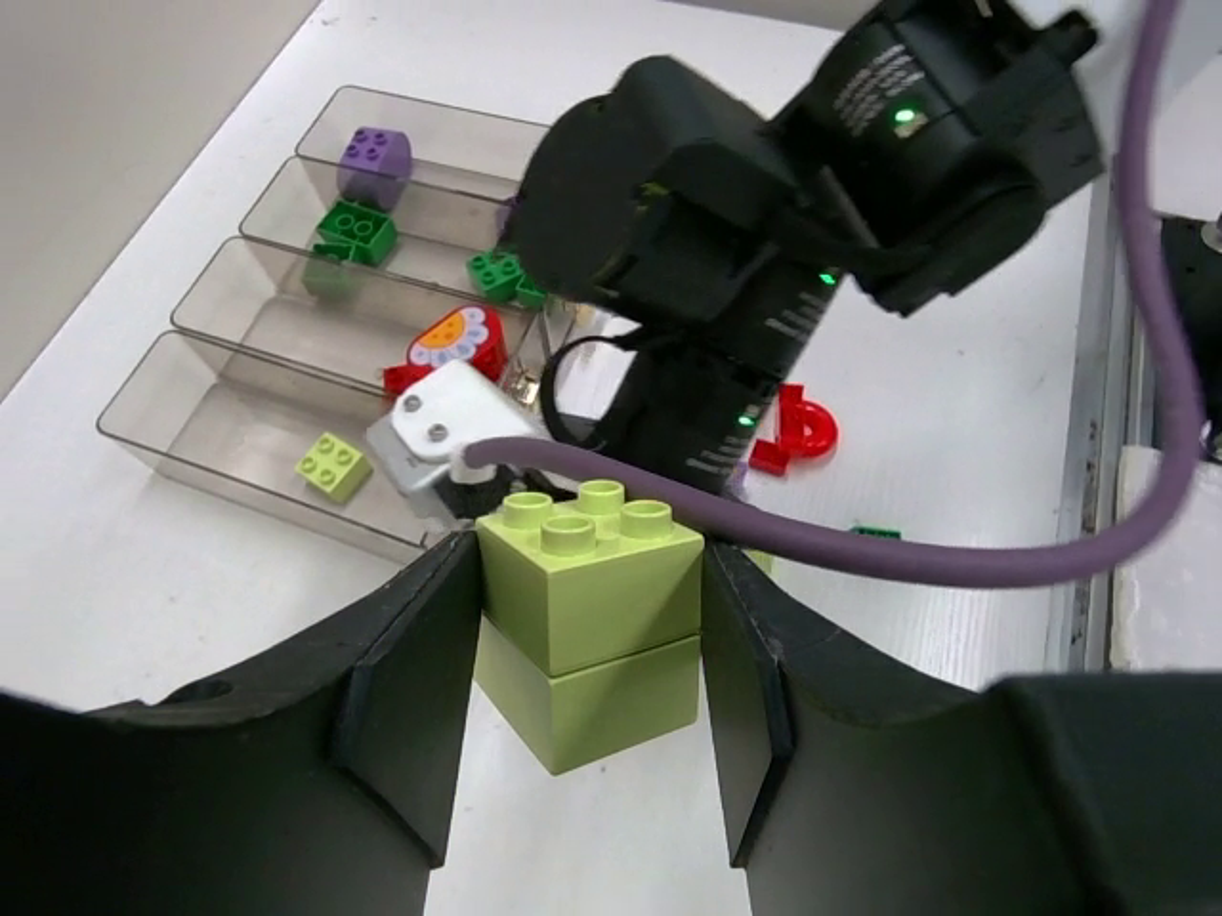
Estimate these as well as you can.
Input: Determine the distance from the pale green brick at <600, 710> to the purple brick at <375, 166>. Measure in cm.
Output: 52.5 cm.
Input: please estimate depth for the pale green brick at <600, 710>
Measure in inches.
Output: 5.1 in.
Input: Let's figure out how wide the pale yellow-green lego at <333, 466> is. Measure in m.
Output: 0.039 m.
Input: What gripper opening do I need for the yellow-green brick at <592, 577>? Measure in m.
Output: 0.041 m.
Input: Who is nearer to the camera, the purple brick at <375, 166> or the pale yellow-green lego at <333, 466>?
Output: The pale yellow-green lego.
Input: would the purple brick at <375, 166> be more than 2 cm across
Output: Yes.
